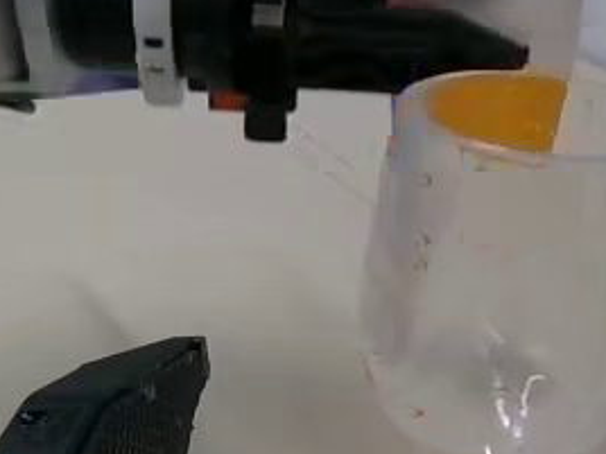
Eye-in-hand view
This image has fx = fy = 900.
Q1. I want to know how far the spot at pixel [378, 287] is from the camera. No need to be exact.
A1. approximately 19 centimeters

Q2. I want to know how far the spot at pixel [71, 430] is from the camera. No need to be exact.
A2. approximately 7 centimeters

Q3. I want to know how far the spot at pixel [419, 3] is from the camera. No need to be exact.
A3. approximately 26 centimeters

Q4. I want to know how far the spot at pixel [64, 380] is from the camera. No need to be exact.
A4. approximately 9 centimeters

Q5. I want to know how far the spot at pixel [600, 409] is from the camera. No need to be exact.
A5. approximately 19 centimeters

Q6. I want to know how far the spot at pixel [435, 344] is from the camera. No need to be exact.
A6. approximately 18 centimeters

